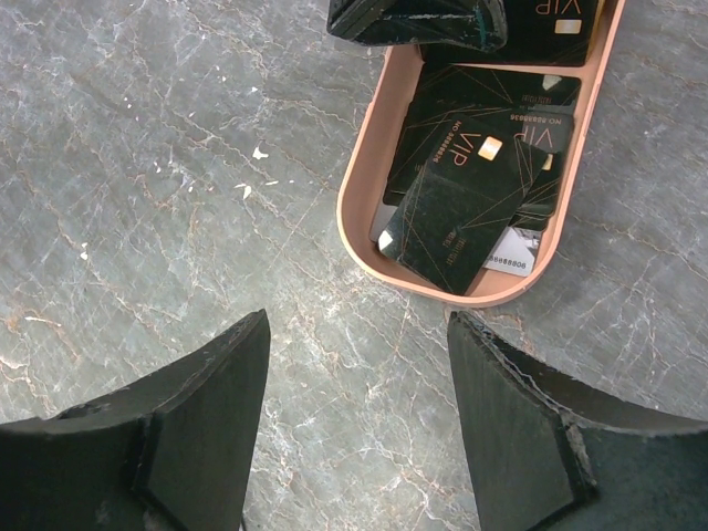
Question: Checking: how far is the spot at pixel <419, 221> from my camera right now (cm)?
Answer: 25.0

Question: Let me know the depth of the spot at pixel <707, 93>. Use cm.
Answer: 22.8

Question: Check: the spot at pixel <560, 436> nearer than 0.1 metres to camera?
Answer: Yep.

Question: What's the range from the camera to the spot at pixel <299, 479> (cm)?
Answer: 25.4

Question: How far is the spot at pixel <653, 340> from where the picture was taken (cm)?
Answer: 21.6

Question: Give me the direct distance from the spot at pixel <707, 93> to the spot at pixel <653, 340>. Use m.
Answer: 0.124

